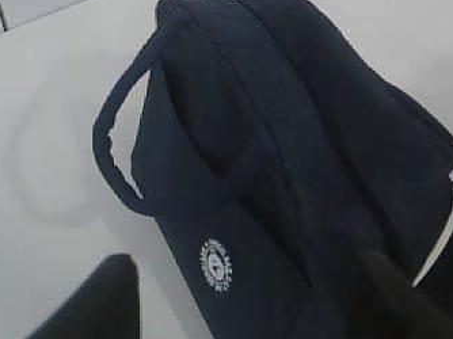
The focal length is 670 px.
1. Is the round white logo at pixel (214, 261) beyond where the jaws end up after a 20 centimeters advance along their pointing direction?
Yes
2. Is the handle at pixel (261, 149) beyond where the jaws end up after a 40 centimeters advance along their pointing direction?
No
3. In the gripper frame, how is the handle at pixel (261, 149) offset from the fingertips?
11 millimeters to the right, 63 millimeters down and 215 millimeters forward
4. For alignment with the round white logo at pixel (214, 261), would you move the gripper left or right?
Left
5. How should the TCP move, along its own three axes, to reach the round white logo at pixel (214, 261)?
15 millimeters to the left, 157 millimeters down and 258 millimeters forward
